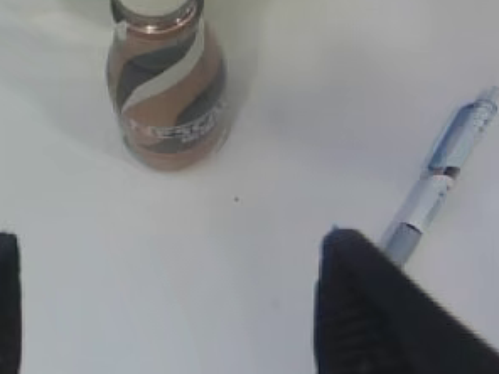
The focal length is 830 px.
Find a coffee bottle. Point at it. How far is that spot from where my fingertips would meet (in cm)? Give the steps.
Where the fingertips would meet: at (167, 290), depth ≈ 12.0 cm
Coffee bottle: at (167, 64), depth ≈ 34.6 cm
Forward = object depth − fingertip depth = 34.6 − 12.0 = 22.6 cm
Right of the fingertips ≈ 0.4 cm
Down from the fingertips ≈ -3.5 cm
Straight-line distance = √(forward² + right² + down²) = √(22.6² + 0.4² + (-3.5)²) = 22.9 cm
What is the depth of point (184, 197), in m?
0.435
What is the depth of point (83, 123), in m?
0.458
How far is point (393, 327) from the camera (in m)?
0.090
